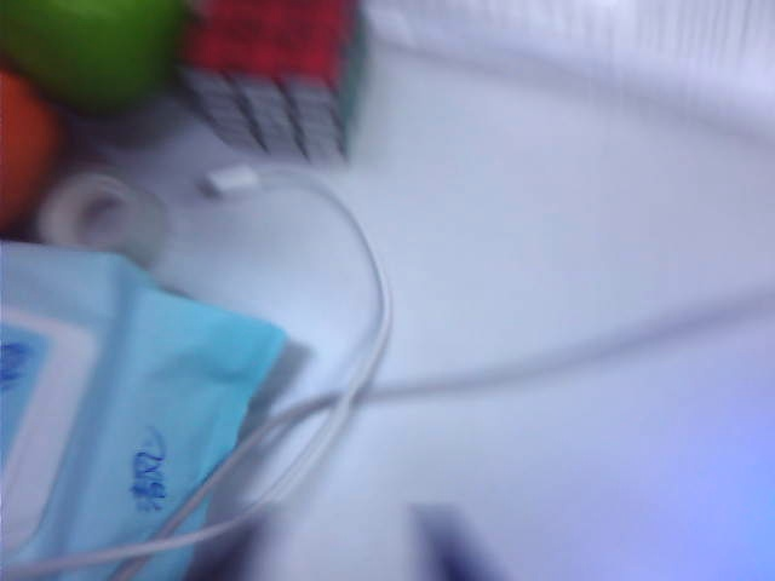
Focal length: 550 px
[request] The orange fruit at [30, 130], left of the hand or right of it?
[reply] left
